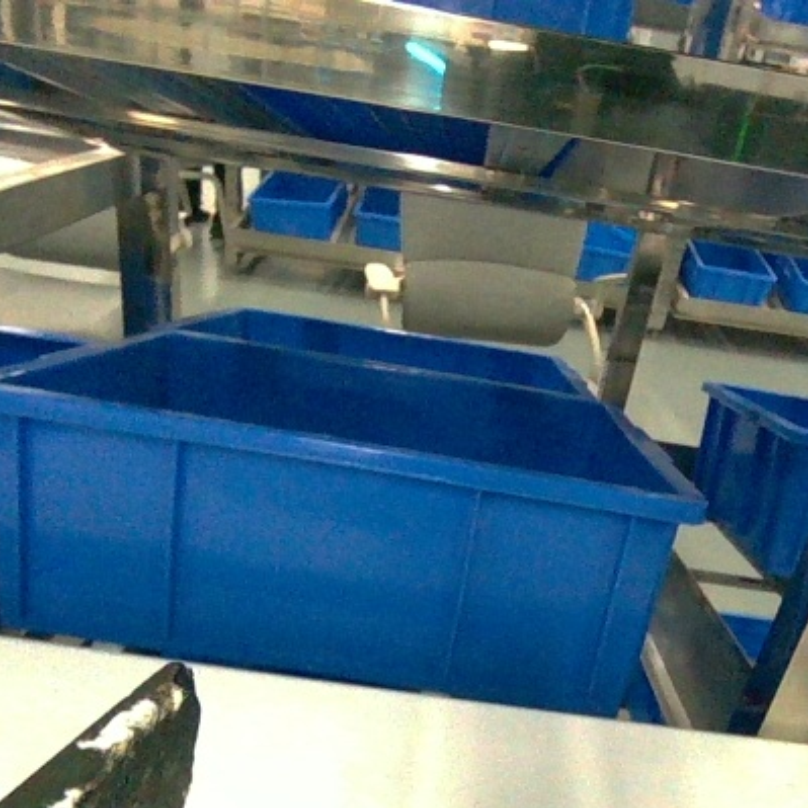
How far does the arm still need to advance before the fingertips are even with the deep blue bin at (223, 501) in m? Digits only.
0.363
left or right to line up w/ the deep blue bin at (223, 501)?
left
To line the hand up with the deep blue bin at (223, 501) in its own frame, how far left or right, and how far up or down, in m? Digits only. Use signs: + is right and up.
-0.160, -0.189
